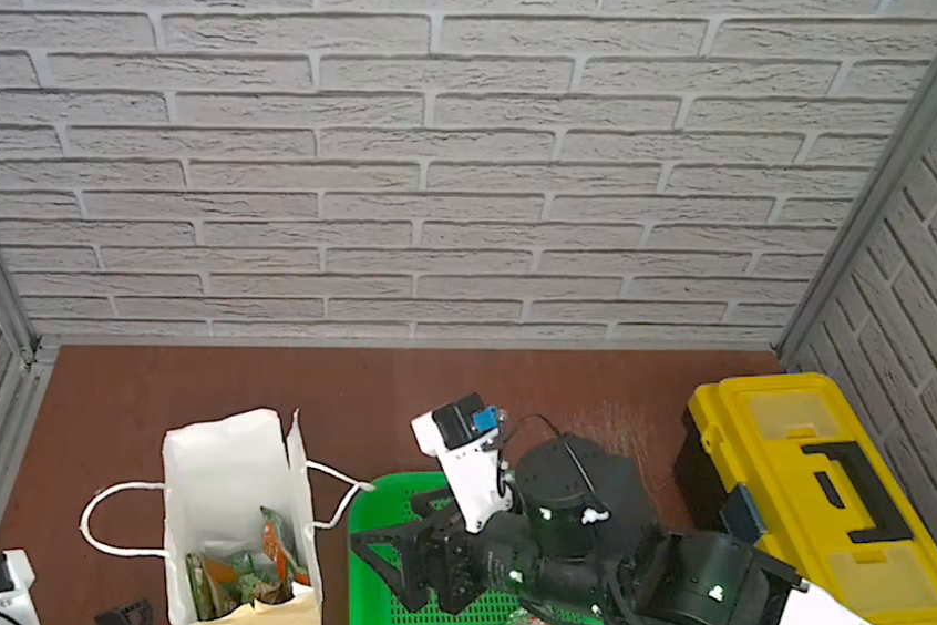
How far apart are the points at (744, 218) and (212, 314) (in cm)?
77.3
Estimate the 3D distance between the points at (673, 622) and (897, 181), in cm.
84.0
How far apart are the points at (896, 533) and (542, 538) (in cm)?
55.0
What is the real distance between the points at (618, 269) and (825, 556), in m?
0.514
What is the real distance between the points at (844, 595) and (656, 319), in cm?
56.2
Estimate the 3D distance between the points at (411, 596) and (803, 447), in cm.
57.0
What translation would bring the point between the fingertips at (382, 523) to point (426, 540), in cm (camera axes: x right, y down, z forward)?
3.0, 0.1, -8.8
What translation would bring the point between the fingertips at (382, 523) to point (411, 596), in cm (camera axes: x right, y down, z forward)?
1.9, 4.2, -8.2
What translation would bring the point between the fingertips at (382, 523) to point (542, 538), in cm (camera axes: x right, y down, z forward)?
9.5, -1.1, -16.0
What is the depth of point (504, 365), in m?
1.216
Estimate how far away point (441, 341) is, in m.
1.260
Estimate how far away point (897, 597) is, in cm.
78.2
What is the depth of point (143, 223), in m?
1.108
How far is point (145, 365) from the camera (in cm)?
120.6
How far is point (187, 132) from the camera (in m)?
1.000
